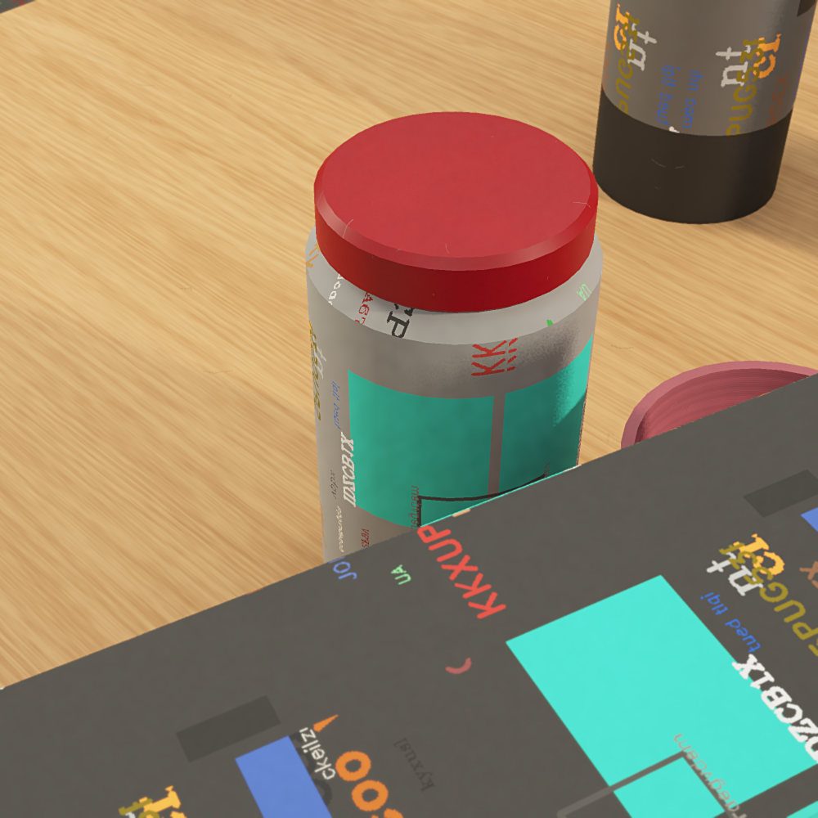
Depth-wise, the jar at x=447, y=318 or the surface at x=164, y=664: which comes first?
The surface at x=164, y=664, by the look of it.

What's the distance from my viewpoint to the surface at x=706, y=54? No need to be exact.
0.48 m from the camera.

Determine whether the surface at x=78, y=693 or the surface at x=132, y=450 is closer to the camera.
Pretty sure it's the surface at x=78, y=693.

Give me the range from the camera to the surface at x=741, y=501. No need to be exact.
Roughly 0.19 m from the viewpoint.

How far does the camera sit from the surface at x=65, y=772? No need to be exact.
Depth: 0.16 m.

